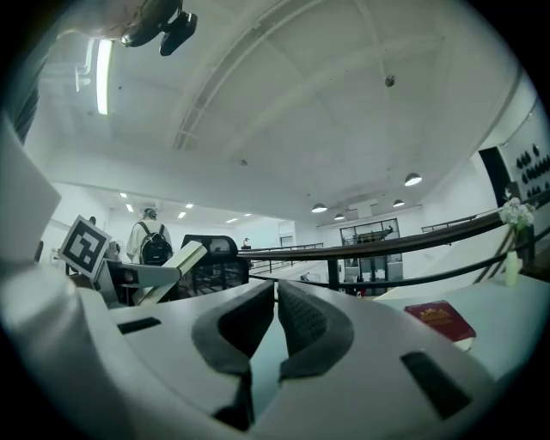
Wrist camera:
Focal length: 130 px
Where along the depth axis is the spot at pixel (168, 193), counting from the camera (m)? 2.19 m
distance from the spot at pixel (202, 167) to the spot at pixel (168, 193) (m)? 0.99 m
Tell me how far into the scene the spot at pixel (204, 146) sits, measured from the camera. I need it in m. 2.63 m
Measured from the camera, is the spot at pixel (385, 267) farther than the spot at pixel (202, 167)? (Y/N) Y
